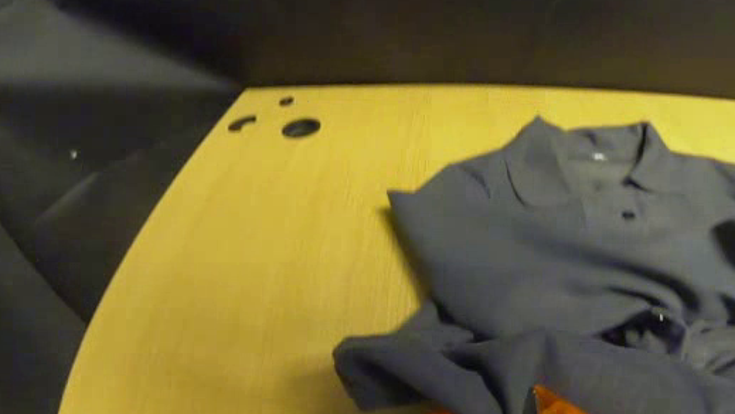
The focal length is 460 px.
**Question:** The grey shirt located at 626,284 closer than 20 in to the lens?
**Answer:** Yep

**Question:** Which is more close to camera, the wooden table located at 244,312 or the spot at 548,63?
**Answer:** wooden table located at 244,312

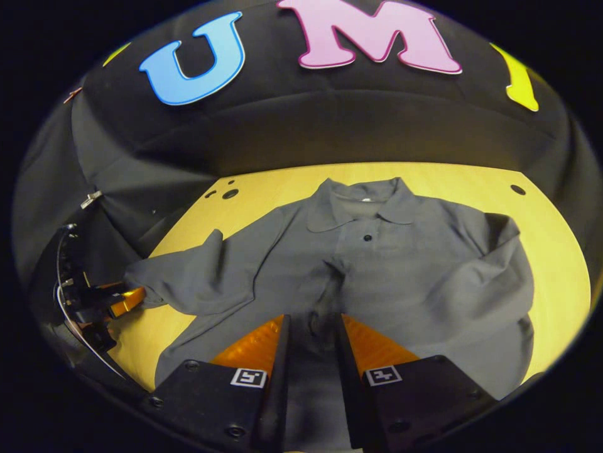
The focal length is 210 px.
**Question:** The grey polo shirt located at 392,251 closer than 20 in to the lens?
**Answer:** Yep

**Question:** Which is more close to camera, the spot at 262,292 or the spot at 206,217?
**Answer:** spot at 262,292

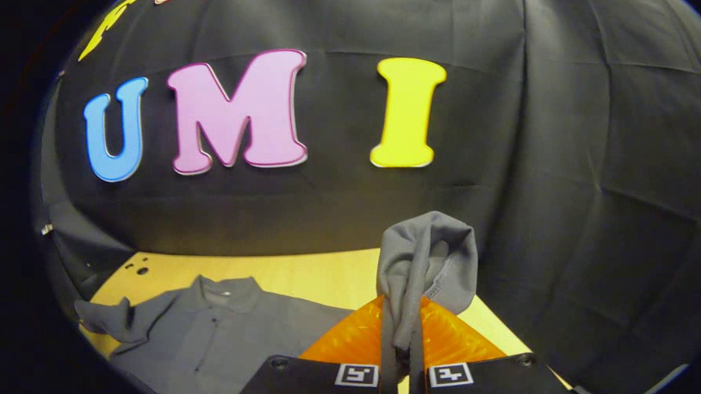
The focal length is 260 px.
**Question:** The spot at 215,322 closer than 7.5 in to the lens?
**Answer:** Nope

